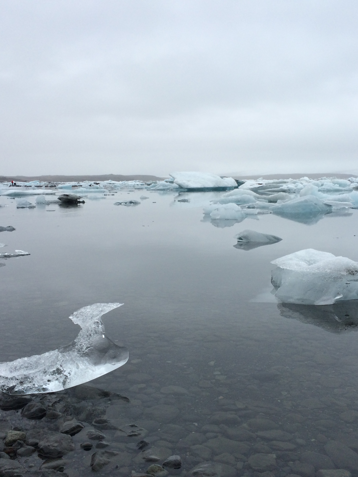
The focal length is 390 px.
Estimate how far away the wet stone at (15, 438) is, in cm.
160.0
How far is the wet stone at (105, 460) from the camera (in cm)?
146.8
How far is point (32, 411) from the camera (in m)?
1.775
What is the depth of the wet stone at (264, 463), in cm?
146.3
